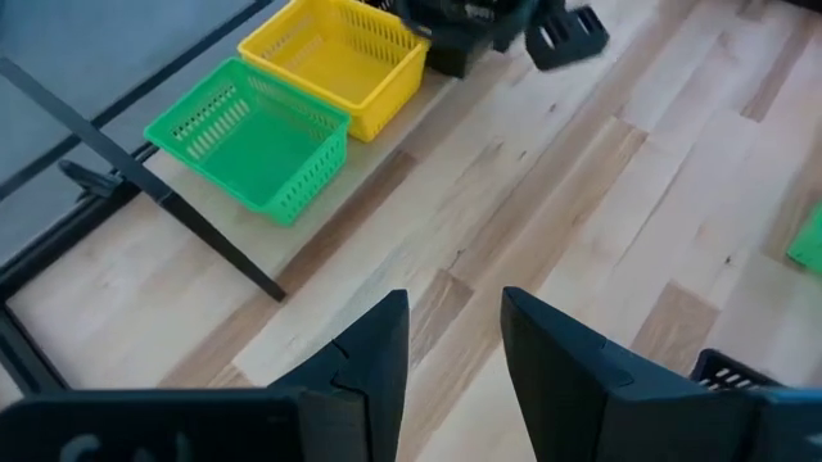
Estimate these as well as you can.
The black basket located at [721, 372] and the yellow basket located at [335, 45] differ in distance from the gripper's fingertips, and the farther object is the yellow basket.
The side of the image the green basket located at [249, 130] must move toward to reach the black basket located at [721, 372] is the right.
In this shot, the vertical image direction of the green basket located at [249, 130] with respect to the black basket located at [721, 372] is up.
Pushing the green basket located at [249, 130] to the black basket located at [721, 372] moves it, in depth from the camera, closer
